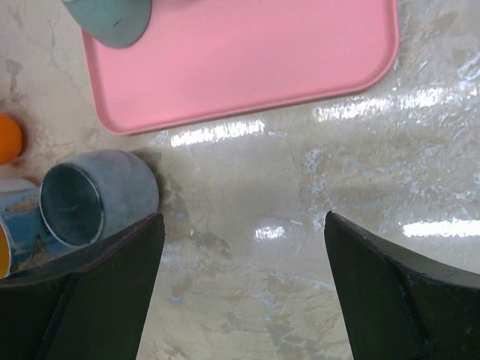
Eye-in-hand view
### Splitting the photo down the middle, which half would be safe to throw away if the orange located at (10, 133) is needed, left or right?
Right

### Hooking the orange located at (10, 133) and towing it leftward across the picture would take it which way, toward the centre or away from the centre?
Away from the centre

